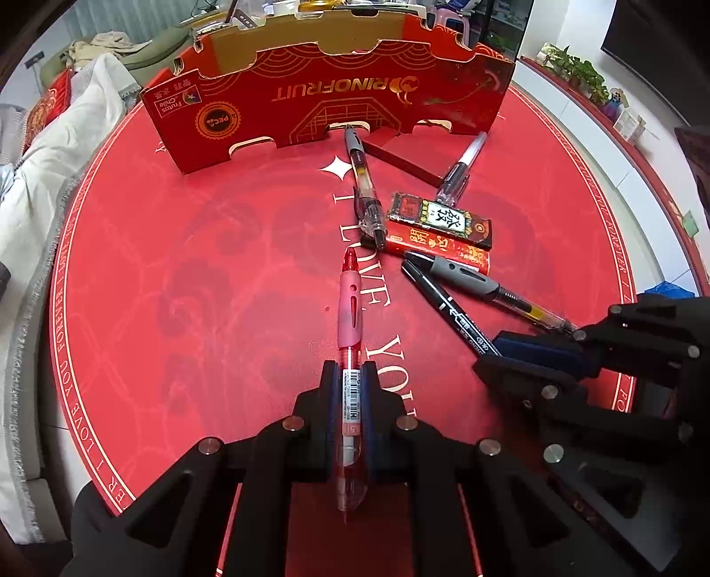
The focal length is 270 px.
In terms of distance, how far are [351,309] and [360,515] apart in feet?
0.335

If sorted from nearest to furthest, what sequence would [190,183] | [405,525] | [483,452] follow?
[483,452] → [405,525] → [190,183]

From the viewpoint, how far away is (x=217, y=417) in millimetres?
117

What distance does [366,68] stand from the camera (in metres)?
0.134

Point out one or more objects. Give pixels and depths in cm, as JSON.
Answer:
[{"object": "grey cap", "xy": [364, 187], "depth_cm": 15.5}, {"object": "red pen", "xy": [351, 306], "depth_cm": 13.2}, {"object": "flat dark red box", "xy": [408, 156], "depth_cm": 17.2}, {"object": "red RINOFRUT cardboard tray", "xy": [337, 89], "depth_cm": 14.8}, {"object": "white-ended pen", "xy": [462, 169], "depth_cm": 17.0}, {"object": "red round table mat", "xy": [200, 266], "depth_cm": 14.8}]

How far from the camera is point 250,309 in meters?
0.138

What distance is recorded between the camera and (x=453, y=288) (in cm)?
14.4

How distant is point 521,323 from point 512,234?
0.066m

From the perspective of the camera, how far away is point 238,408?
119mm

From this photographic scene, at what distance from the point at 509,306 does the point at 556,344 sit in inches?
1.69

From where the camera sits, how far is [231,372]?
12.5 centimetres

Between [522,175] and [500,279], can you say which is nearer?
[500,279]

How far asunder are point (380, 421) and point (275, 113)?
20.0 centimetres

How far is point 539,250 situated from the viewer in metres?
0.156

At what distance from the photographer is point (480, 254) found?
0.465 ft

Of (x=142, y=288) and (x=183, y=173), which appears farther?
(x=183, y=173)

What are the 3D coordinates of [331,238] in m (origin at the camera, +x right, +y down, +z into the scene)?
(-0.010, -0.037, 0.154)

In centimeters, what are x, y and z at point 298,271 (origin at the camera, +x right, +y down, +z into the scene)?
(-2.7, -1.7, 14.6)
